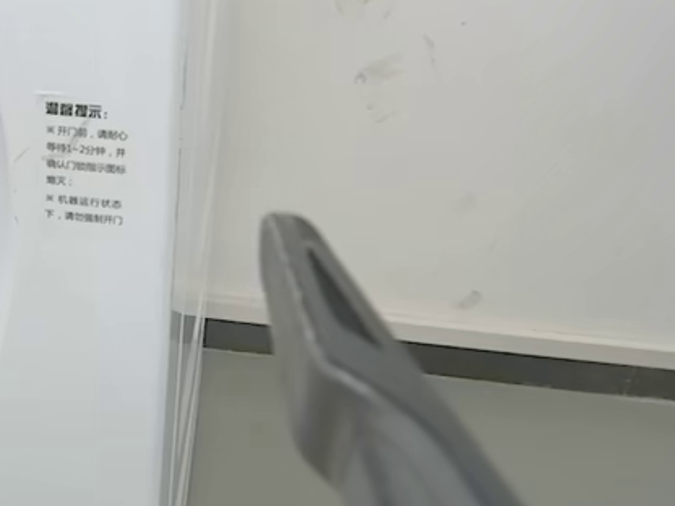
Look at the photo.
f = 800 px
distance from point (x=563, y=107) to point (x=172, y=145), in millimeters? Digits only.
Answer:
728
Is it point (x=563, y=107) or point (x=52, y=474) that's farther from the camera?
Answer:
point (x=563, y=107)
what depth is point (x=266, y=190) at
(in millimeters) Digits only.
Answer:
974
